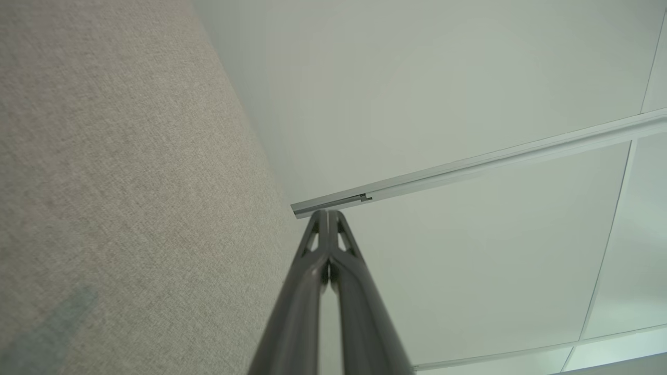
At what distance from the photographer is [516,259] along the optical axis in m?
0.89

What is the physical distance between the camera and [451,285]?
96.8 centimetres

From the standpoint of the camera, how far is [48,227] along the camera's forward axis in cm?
11.8

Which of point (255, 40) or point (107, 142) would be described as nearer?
point (107, 142)

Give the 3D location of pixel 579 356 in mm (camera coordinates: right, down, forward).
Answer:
(1232, 800, 1195)

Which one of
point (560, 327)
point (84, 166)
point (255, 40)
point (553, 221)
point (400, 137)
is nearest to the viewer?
point (84, 166)

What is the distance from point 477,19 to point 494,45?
0.231 feet

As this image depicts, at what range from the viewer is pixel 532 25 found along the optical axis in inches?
21.02

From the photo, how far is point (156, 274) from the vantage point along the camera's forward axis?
0.549 ft

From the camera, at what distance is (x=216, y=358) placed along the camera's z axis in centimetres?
19.6

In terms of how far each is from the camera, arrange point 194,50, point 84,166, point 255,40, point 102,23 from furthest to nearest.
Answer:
point 255,40 → point 194,50 → point 102,23 → point 84,166

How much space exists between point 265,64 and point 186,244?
533 mm

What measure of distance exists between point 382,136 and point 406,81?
14.3cm

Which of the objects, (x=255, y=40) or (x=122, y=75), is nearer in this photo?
(x=122, y=75)

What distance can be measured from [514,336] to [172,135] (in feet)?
4.90

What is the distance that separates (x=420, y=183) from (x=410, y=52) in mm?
348

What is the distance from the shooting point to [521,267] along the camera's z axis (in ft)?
2.98

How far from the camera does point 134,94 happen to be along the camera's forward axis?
18.8 centimetres

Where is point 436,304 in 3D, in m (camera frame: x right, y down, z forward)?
(0.424, 0.439, 1.028)

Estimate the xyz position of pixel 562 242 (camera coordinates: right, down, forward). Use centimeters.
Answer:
(78.7, 15.9, 84.6)

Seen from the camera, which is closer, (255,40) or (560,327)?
(255,40)

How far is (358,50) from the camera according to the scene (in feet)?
1.90

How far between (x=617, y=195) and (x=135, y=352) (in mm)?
1161
